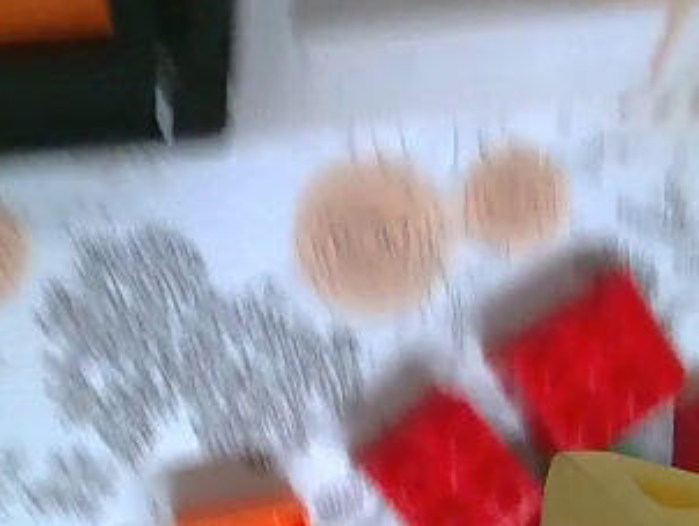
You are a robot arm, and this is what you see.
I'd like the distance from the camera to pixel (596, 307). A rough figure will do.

24 cm.

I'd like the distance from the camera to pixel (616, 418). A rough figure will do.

24 cm.

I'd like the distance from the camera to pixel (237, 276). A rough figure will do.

24 cm.

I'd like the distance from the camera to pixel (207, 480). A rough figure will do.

23 cm.

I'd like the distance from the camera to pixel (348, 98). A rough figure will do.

21 cm.

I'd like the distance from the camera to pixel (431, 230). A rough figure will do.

25 cm.

